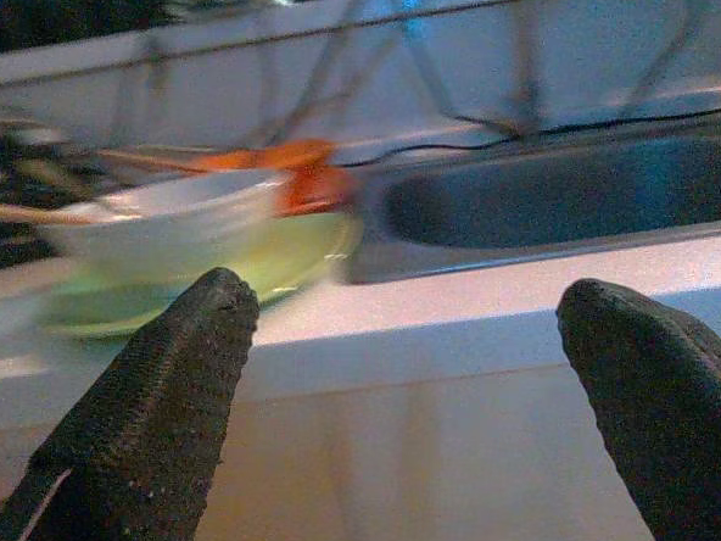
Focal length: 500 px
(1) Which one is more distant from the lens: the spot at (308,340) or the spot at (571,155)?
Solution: spot at (571,155)
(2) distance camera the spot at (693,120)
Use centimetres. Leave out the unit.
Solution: 67.6
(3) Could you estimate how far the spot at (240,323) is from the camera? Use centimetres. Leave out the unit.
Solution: 9.7
